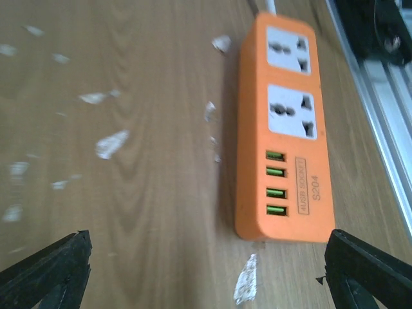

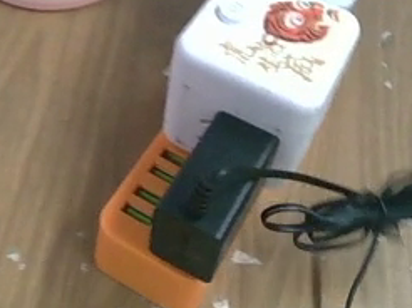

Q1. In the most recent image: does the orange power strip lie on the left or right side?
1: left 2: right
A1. 1: left

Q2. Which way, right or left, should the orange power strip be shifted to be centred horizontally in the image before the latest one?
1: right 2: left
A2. 2: left

